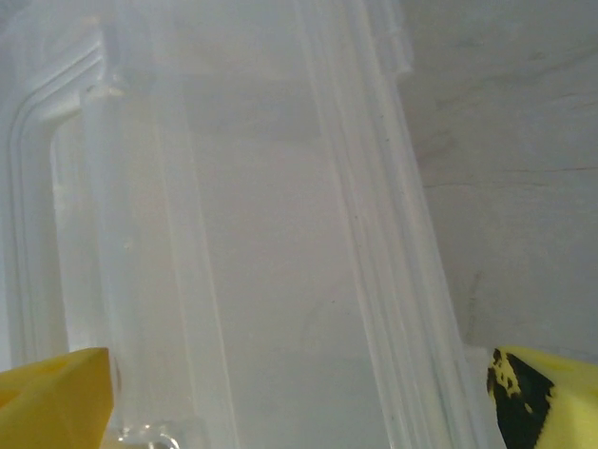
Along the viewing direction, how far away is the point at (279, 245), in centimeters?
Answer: About 21.1 centimeters.
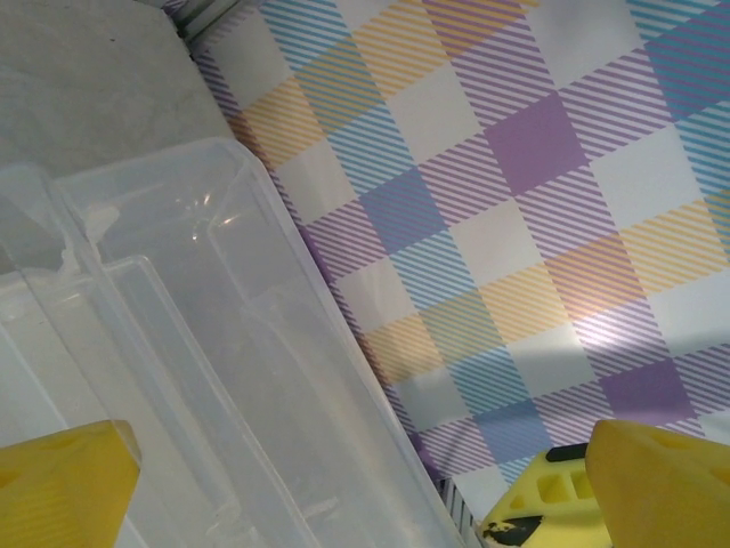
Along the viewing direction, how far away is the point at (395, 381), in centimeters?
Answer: About 66.4 centimeters.
